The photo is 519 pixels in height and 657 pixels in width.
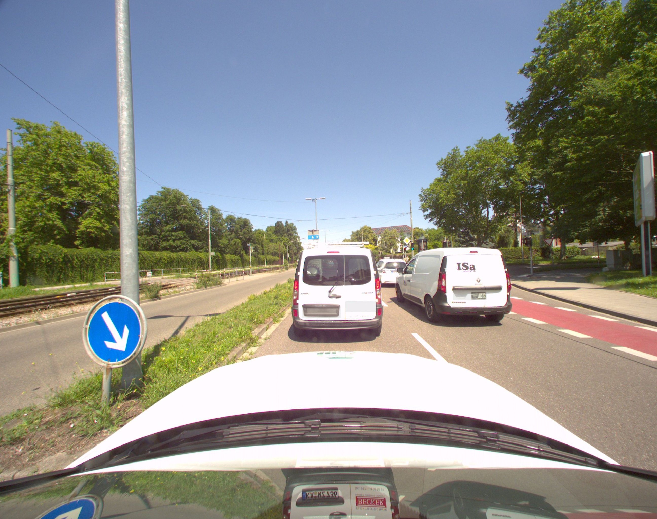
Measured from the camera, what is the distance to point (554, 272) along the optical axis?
20.0 metres

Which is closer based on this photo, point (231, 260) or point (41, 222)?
point (41, 222)

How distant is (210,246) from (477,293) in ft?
146

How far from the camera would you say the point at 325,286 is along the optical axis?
4528 mm

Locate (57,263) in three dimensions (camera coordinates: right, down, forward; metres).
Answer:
(-21.39, 0.43, 19.07)

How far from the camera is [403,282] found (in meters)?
8.06

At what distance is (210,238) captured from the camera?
42402mm

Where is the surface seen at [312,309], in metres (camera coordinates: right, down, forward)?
(-0.36, 0.90, 4.38)

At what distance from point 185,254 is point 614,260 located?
1779 inches

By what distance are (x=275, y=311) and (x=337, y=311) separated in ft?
8.94

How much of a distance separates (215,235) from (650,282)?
4888 cm

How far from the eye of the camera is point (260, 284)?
16236mm

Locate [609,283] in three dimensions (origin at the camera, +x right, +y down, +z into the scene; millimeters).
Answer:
(11942, 1067, 10600)

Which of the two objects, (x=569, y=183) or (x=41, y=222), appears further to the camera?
(x=41, y=222)

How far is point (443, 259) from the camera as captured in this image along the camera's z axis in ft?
18.0

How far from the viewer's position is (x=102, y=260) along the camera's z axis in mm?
22847

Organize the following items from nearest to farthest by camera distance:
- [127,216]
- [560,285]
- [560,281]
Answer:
[560,285], [560,281], [127,216]

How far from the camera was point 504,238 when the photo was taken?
2676 inches

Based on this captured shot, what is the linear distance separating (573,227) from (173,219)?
49.9 metres

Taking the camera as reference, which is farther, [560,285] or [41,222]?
[41,222]

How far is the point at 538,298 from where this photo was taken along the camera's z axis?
29.5ft

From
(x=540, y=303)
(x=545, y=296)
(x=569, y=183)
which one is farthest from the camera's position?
(x=569, y=183)

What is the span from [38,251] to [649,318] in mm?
31206
